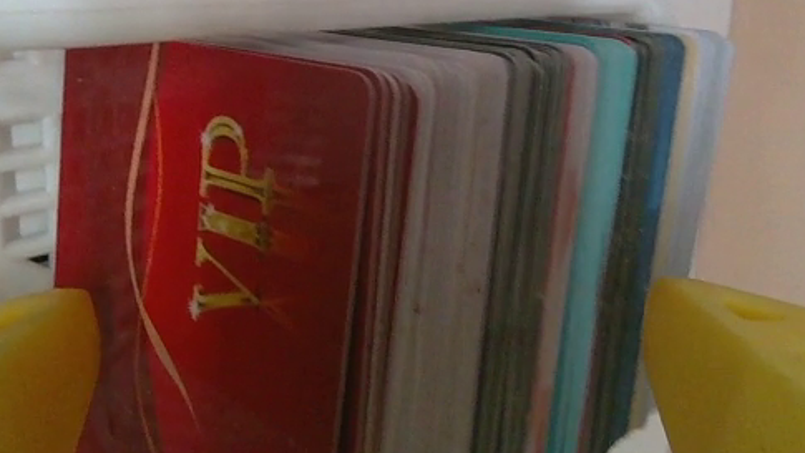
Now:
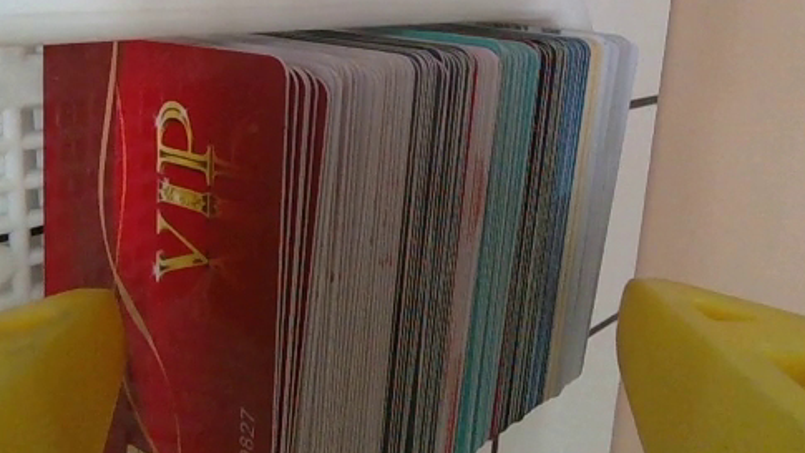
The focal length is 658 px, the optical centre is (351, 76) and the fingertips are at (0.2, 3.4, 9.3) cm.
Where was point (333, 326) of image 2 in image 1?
[418, 364]
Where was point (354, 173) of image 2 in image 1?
[444, 190]
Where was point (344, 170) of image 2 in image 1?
[434, 187]
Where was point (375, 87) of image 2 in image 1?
[468, 90]
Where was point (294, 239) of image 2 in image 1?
[379, 268]
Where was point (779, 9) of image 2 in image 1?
out of view
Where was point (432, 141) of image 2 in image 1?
[525, 151]
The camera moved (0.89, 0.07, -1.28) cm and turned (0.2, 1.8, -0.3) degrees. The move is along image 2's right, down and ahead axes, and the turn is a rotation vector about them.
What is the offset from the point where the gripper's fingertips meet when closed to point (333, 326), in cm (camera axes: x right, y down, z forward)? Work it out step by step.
Match in image 1: (418, 364)
Lens distortion: small
With the camera's turn undone = (418, 364) rotated by (-0.2, -1.8, 0.3) degrees = (396, 366)
Shift in x = 396 - 333 = 63 px
Pixels from centre = 396 - 351 = 45 px
Depth = (focal length * move right - pixels from centre * move ahead) / shift = (658 * 0.89 - 45 * (-1.28)) / 63 = (585.62 - (-57.6)) / 63 = 643.22 / 63 = 10.2 cm
Right of the camera = (x - centre x) * depth / focal length = (333 - 351) * 10.2 / 658 = -0.3 cm
Down from the camera = (y - centre y) * depth / focal length = (326 - 76) * 10.2 / 658 = 3.9 cm
Offset = (right, down, depth) - fingertips = (-0.3, 3.9, 10.2) - (0.2, 3.4, 9.3) = (-0.5, 0.5, 0.9) cm
Would closing now pinch that exact spot? maybe
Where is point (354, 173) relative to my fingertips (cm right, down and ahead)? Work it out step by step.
Match in image 1: (444, 190)
Lens distortion: small
With the camera's turn undone = (444, 190) rotated by (-0.2, -1.8, 0.3) degrees = (422, 192)
Shift in x = 422 - 354 = 68 px
Pixels from centre = 422 - 351 = 71 px
Depth = (focal length * move right - pixels from centre * move ahead) / shift = (658 * 0.89 - 71 * (-1.28)) / 68 = (585.62 - (-90.88)) / 68 = 676.5 / 68 = 9.9 cm
Right of the camera = (x - centre x) * depth / focal length = (354 - 351) * 9.9 / 658 = 0.0 cm
Down from the camera = (y - centre y) * depth / focal length = (173 - 76) * 9.9 / 658 = 1.5 cm
Offset = (right, down, depth) - fingertips = (0.0, 1.5, 9.9) - (0.2, 3.4, 9.3) = (-0.2, -1.9, 0.6) cm
Would closing now pinch that exact spot? maybe
